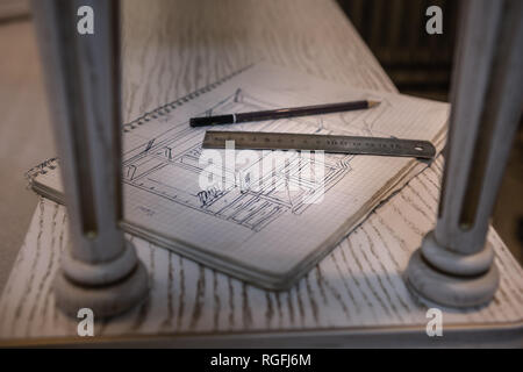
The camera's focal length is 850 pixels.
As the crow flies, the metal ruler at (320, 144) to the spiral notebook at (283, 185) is 63 millimeters.
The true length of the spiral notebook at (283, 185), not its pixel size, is 286 millimeters.
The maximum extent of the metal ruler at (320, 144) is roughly 177 millimeters.
